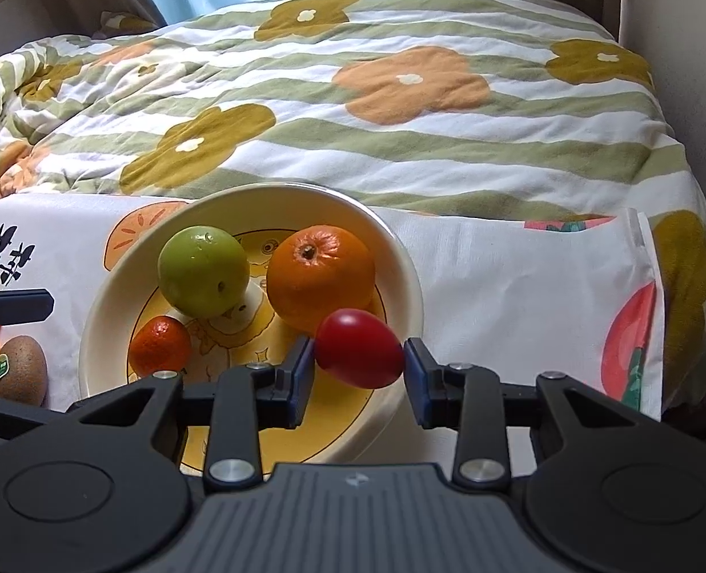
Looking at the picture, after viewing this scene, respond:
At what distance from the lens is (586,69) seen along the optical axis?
2.129 feet

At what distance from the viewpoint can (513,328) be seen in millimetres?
227

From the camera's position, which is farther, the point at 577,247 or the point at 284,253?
the point at 577,247

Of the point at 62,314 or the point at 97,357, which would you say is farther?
the point at 62,314

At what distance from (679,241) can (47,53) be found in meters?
1.80

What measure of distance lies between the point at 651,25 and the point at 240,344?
1.20 m

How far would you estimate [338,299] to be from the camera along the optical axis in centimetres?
21.2

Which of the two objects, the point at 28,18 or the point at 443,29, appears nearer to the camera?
the point at 443,29

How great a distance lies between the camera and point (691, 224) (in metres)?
0.41

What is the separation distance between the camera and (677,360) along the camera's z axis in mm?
390

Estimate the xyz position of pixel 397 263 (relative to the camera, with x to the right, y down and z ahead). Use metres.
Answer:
(0.024, -0.012, 0.223)

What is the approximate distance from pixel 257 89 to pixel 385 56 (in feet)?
0.88

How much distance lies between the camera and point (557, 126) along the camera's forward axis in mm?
576

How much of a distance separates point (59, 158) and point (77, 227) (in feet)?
2.26

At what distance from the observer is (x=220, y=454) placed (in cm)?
6.5

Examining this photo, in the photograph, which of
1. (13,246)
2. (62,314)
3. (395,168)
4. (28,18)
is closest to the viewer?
(62,314)

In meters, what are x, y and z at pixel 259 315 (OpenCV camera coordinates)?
(-0.056, 0.018, 0.252)

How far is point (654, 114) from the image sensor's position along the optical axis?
53.1 centimetres

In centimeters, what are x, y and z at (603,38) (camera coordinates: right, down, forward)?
(59.7, -57.0, 74.9)

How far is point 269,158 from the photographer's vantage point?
2.025ft

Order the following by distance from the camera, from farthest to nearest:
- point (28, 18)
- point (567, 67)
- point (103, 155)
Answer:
point (28, 18) > point (103, 155) > point (567, 67)

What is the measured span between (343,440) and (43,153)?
111.4 cm

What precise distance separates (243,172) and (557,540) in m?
0.63
